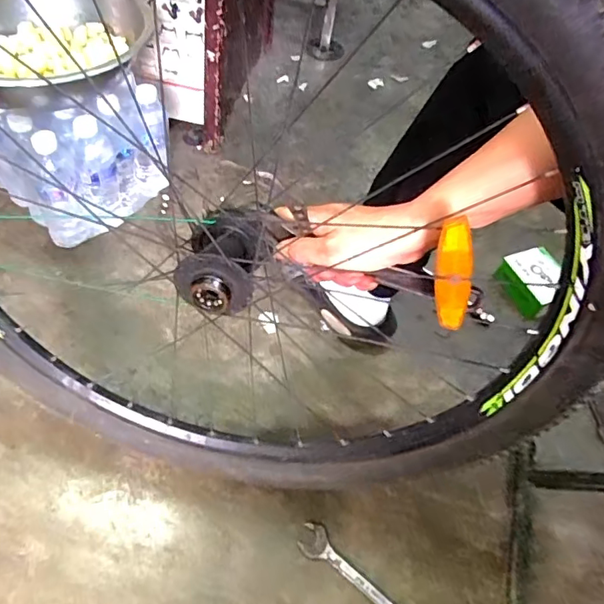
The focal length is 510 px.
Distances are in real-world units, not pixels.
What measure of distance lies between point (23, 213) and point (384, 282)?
66.8cm

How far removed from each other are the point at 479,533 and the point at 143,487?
1.328 ft

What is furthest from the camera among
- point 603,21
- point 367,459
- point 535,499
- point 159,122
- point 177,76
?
point 177,76

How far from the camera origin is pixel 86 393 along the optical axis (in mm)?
605

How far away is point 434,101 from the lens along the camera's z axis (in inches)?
21.74

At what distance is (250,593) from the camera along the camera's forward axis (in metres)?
0.623

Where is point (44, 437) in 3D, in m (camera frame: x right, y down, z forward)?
(-0.330, 0.164, 0.669)

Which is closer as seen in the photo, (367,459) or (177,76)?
(367,459)

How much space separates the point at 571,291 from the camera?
400mm

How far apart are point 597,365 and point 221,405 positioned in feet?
1.502

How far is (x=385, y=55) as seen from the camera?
1.298 metres

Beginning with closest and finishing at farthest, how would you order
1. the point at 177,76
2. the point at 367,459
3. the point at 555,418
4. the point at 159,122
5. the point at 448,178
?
1. the point at 448,178
2. the point at 555,418
3. the point at 367,459
4. the point at 159,122
5. the point at 177,76

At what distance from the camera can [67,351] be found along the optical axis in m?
0.734

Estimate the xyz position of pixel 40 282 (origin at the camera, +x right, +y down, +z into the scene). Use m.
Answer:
(-0.413, -0.035, 0.781)

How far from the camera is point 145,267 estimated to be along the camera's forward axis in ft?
2.782

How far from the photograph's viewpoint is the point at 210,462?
0.648 metres

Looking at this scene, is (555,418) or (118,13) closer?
(555,418)

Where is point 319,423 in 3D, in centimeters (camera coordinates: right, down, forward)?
(1.8, 15.1, 72.9)

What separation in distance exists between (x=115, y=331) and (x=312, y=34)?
3.197 ft

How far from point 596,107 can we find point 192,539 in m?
0.593

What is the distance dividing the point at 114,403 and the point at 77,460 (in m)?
0.104

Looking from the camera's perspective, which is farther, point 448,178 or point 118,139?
point 118,139

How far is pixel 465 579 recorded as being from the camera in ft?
2.191
